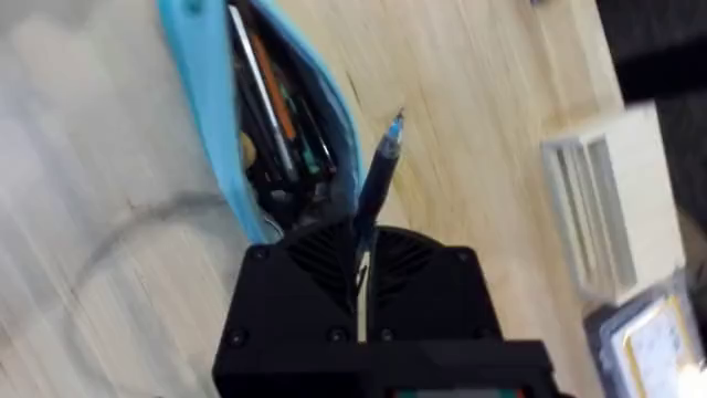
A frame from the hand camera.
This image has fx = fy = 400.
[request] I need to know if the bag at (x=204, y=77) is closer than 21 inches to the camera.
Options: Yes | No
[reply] Yes
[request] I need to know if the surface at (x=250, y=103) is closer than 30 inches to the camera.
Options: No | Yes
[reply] Yes
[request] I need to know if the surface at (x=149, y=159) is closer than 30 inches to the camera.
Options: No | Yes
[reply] Yes
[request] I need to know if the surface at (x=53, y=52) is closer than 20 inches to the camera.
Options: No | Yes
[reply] Yes
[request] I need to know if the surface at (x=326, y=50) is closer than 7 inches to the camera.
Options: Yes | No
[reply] No
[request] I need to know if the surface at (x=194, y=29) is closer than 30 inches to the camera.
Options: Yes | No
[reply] Yes
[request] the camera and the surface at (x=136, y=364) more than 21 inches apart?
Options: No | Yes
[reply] No
